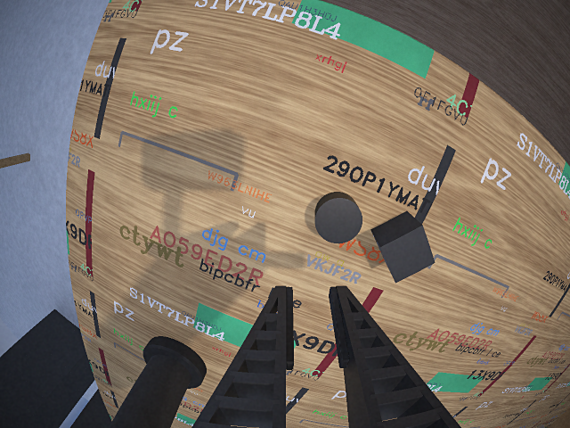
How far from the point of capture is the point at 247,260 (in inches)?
8.99

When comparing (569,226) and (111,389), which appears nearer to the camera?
(569,226)

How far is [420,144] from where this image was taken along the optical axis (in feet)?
0.593

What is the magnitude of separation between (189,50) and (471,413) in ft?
2.261

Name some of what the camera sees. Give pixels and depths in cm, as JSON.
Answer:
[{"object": "block", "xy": [403, 245], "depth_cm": 17.1}, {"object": "cylinder", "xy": [337, 218], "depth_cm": 18.5}]

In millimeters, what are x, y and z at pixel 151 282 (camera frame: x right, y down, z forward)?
(-148, 76, 252)

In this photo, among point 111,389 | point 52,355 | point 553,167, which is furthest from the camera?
point 52,355

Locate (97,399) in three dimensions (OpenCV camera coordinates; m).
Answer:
(-0.813, 0.801, 0.693)

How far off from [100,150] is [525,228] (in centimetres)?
45.4

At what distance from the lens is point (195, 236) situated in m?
0.227

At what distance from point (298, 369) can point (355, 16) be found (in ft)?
1.185

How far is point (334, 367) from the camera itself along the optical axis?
0.859ft

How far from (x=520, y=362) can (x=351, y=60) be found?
50.3cm

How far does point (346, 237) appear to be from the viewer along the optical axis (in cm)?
18.9

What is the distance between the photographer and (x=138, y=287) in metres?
0.258

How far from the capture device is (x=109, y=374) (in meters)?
0.352

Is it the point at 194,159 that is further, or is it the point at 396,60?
the point at 194,159

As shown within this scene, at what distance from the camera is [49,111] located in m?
1.118
